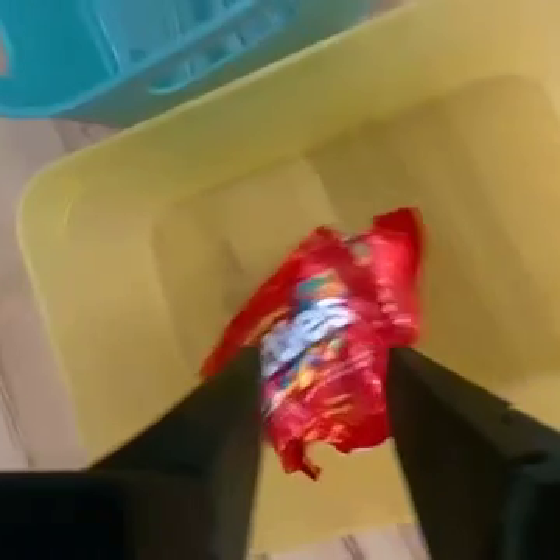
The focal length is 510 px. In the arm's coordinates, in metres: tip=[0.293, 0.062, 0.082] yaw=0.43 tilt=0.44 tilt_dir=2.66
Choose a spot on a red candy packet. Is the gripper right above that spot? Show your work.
Red candy packet: pixel (329, 333)
Spot straight below the gripper: (361, 337)
Offset right in the image ≈ -0.010 m
Offset up in the image ≈ 0.001 m
Image right, in the arm's axes = (cos(yaw), sin(yaw)) = (cos(0.43), sin(0.43)) = (0.909, 0.417)
Image up, in the arm's axes = (-sin(yaw), cos(yaw)) = (-0.417, 0.909)
Move = offset right × image right + offset up × image up = -0.010 × (0.909, 0.417) + 0.001 × (-0.417, 0.909) = (-0.010, -0.003) m
Goal = tip + move = (0.293, 0.062) + (-0.010, -0.003) = (0.283, 0.059) m
Length of the move = √((-0.010)² + (-0.003)²) = 0.010 m
Lined up (within 0.02 m)? 0.010 < 0.02, so yes
